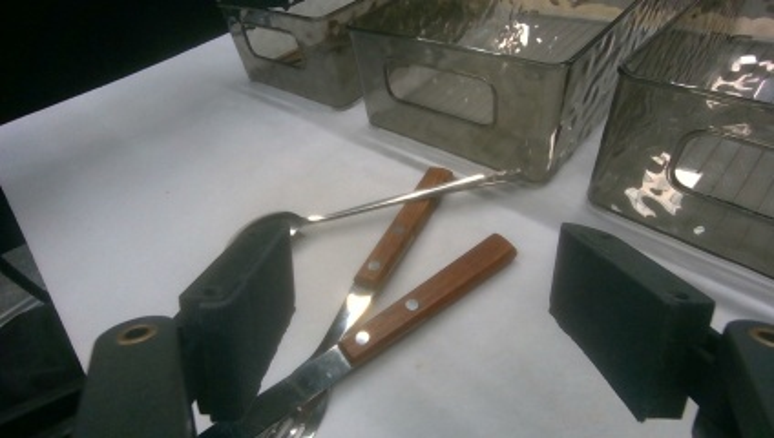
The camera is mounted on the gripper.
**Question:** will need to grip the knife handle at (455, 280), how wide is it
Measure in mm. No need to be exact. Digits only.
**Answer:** 14

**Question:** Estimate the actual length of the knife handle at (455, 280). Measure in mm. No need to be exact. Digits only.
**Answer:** 96

